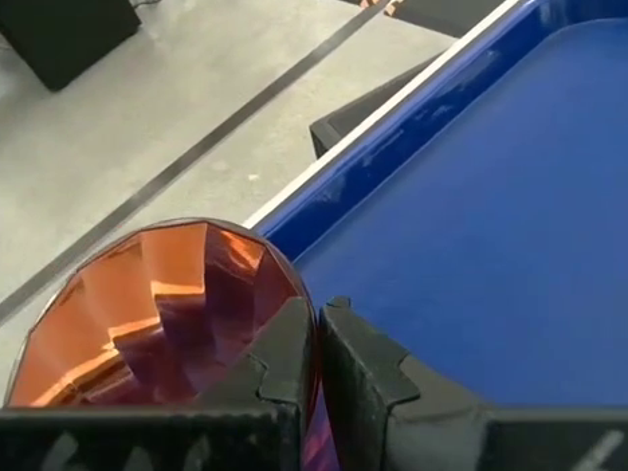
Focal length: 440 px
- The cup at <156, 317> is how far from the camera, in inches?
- 4.7 in
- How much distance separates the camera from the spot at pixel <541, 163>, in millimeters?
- 269 mm
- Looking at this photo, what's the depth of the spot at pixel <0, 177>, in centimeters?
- 188.3 cm
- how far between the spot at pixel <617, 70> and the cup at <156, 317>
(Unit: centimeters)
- 32.3 cm
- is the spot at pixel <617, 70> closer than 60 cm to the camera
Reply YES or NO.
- YES
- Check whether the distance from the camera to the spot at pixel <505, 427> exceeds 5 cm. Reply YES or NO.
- NO
